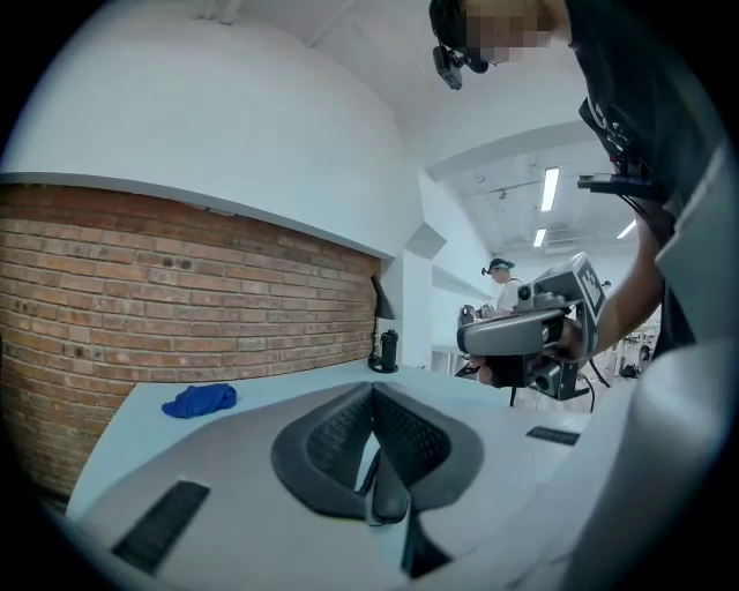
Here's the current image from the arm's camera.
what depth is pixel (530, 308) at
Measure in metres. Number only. 0.165
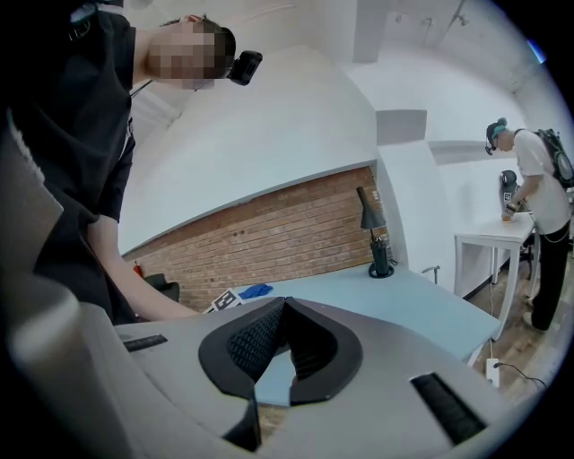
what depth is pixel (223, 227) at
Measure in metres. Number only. 1.099
